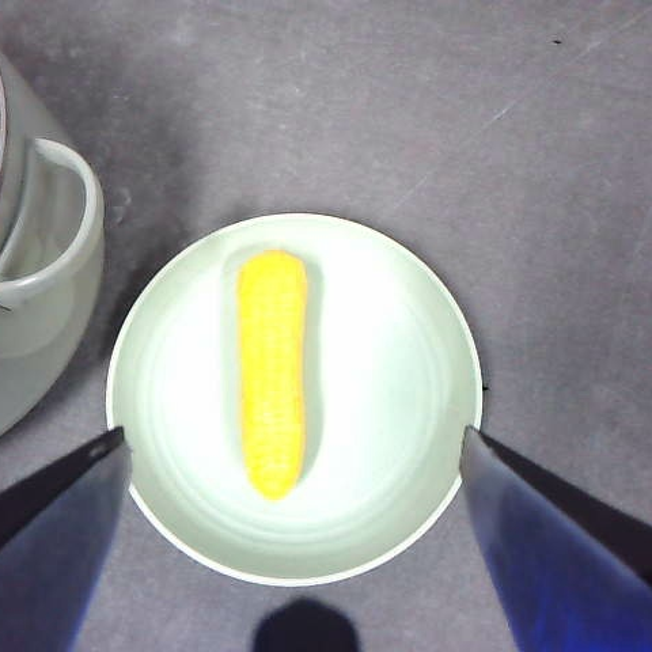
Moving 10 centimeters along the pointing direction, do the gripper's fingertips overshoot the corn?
No.
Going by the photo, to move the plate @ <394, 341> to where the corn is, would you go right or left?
left
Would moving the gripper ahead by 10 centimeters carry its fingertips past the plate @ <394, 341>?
No.
